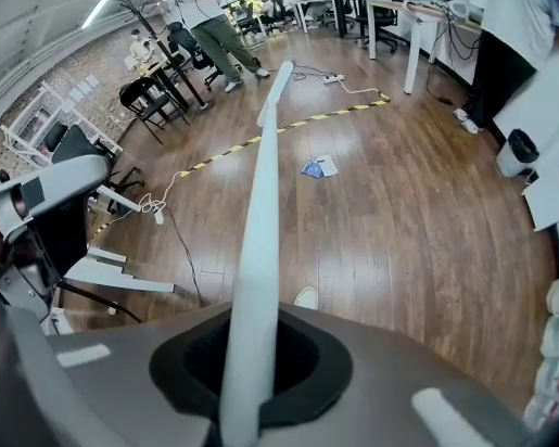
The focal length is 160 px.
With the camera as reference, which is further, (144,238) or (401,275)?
(144,238)

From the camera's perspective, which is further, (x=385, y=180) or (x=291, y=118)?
(x=291, y=118)

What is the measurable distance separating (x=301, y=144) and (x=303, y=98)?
24.51 inches

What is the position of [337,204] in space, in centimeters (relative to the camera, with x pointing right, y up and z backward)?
(30.5, 9.9, -85.3)

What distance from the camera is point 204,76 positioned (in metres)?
2.323

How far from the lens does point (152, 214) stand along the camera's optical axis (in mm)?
1183

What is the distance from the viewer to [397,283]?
0.652 metres

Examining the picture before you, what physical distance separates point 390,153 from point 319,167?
1.506 feet

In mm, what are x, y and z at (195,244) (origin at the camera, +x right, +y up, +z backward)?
(-534, -139, -963)

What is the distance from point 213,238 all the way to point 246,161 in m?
0.596

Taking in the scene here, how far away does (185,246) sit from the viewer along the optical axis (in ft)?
3.207

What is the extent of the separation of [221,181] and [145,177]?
3.778 ft

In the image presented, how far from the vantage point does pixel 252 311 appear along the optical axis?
8.3 centimetres

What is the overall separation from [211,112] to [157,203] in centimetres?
122.5

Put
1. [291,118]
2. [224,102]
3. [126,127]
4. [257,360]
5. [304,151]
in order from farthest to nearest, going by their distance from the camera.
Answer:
[126,127] → [224,102] → [291,118] → [304,151] → [257,360]

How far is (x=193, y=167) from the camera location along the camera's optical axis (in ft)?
4.109

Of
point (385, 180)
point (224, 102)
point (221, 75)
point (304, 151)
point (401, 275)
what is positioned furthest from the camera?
point (221, 75)

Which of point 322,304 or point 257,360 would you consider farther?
point 322,304

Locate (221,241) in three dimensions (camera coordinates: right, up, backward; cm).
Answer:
(-34.0, -10.8, -93.0)

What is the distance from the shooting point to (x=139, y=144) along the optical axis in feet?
6.276

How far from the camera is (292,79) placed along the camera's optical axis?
144.0 cm

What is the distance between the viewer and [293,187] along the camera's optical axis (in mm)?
949

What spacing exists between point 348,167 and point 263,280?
3.237 ft
